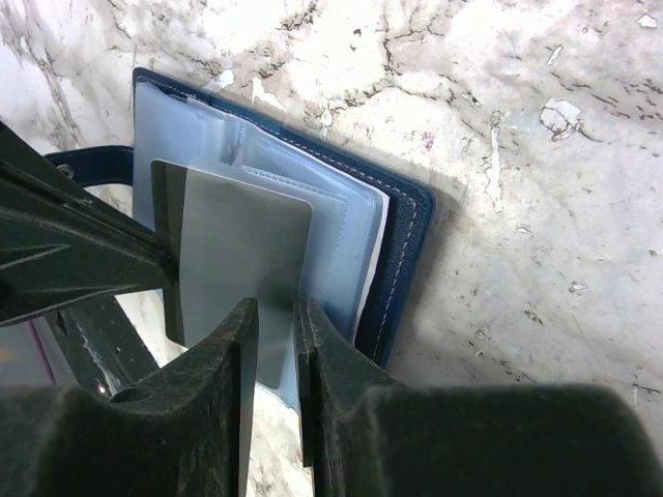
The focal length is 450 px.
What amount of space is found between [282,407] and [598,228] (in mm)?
135

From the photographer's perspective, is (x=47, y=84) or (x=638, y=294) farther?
(x=47, y=84)

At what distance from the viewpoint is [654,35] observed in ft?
0.292

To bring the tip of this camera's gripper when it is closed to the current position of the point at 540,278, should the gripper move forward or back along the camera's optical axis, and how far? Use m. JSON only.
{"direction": "back", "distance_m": 0.038}

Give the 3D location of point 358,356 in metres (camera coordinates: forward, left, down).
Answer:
(0.095, -0.006, 0.023)

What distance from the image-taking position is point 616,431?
0.109 ft

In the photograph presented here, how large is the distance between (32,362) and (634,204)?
0.537m

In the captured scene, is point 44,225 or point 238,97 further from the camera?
point 238,97

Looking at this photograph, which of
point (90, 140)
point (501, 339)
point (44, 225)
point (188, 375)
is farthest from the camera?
point (90, 140)

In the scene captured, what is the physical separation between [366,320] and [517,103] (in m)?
0.071

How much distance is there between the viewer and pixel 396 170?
130mm

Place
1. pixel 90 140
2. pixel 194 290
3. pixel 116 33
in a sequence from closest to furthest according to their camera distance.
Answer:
pixel 194 290 < pixel 116 33 < pixel 90 140

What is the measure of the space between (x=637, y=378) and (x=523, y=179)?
0.050 m

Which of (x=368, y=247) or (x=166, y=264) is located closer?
(x=368, y=247)

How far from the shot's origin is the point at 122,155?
0.203m

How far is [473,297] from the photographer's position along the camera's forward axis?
0.122m

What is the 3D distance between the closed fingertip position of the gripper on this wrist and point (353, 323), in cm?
2.7

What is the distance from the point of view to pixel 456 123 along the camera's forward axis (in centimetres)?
11.6

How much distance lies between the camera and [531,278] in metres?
0.111

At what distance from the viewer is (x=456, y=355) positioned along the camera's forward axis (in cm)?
12.8

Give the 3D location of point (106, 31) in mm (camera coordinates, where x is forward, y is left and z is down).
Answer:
(228, 119, -115)

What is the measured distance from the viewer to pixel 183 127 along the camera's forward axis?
0.174 m

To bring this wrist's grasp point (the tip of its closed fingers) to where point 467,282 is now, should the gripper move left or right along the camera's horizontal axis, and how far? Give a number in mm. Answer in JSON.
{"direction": "right", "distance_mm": 54}

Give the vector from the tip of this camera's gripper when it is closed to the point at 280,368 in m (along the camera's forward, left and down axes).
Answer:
(0.019, 0.001, 0.025)

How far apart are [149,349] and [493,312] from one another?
0.212 m

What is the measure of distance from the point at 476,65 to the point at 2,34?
40.2cm

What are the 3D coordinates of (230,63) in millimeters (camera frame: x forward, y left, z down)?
(168, 39, -70)
